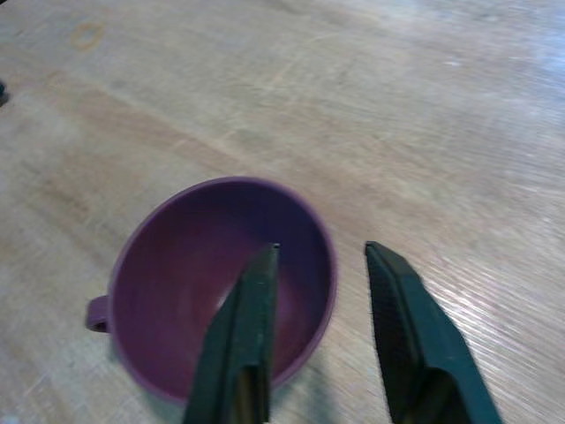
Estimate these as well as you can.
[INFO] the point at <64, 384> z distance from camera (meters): 0.186
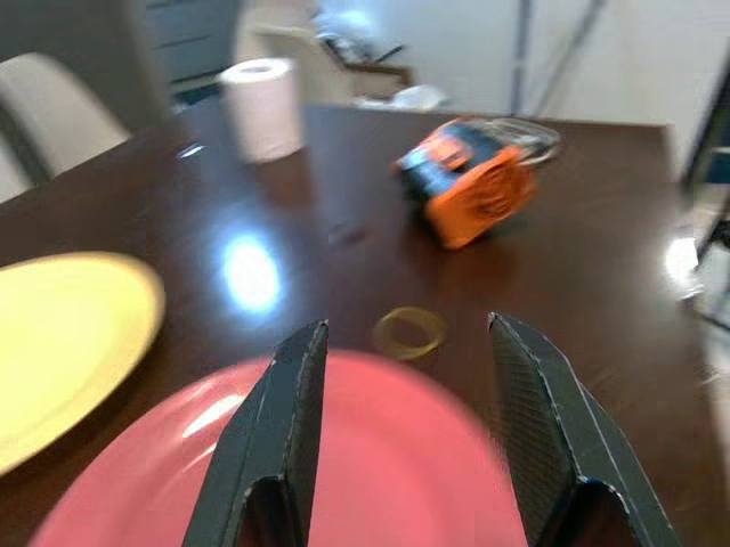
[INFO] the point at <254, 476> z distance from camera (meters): 0.065
